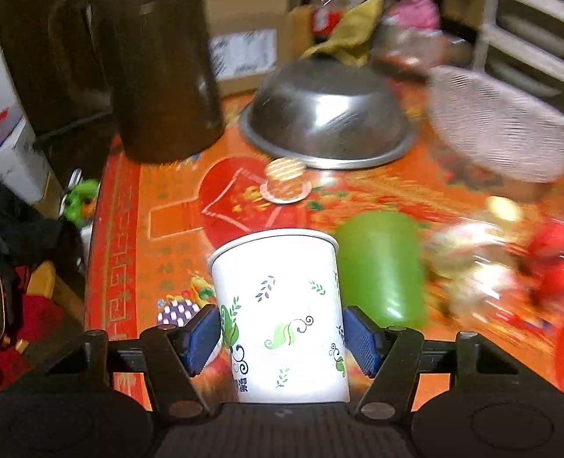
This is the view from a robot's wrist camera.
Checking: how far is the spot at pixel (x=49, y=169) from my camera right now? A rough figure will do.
37 in

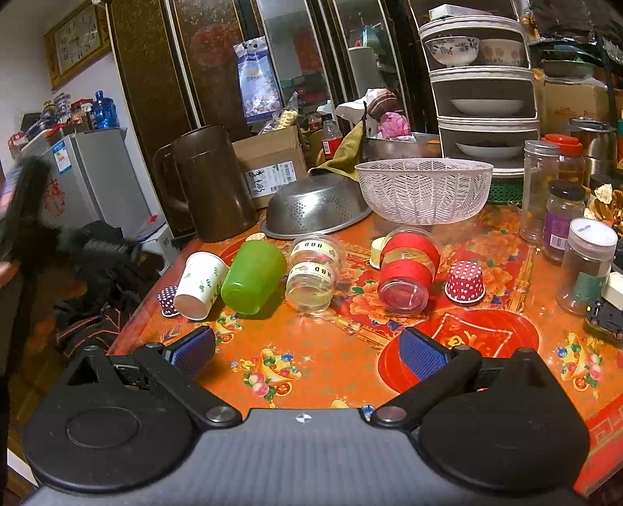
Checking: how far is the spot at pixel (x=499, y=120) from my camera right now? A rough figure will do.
15 in

